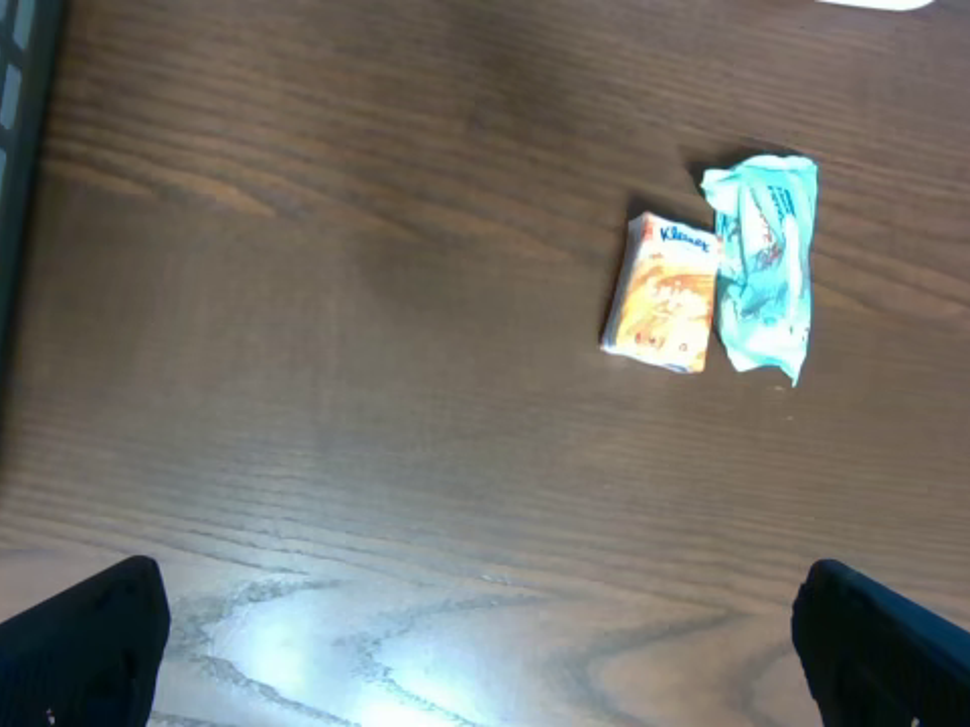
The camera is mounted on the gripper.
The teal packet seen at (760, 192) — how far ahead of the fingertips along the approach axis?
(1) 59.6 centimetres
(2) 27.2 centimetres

(2)

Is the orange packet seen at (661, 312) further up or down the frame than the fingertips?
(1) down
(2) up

(2)

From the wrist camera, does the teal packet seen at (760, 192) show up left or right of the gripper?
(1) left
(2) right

(2)

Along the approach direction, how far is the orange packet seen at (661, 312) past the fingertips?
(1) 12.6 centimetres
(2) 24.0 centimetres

(2)

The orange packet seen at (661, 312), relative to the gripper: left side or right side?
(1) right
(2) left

(1)

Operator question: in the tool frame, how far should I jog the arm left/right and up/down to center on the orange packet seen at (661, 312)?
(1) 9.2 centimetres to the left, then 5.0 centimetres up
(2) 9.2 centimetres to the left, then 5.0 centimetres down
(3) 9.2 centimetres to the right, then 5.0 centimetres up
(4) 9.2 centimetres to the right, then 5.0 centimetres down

(4)

